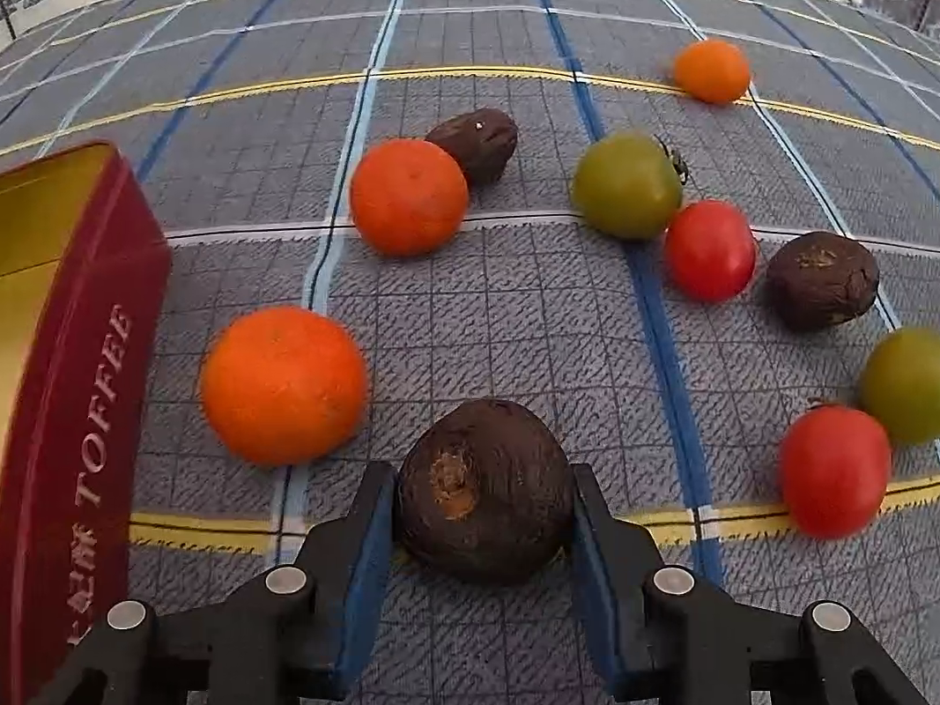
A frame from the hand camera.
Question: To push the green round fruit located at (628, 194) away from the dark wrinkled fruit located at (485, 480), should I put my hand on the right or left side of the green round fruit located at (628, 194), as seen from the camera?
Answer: left

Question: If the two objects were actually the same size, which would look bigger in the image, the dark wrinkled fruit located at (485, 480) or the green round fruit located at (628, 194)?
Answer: the dark wrinkled fruit

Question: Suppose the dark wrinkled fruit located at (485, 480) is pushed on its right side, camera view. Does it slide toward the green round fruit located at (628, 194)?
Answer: no

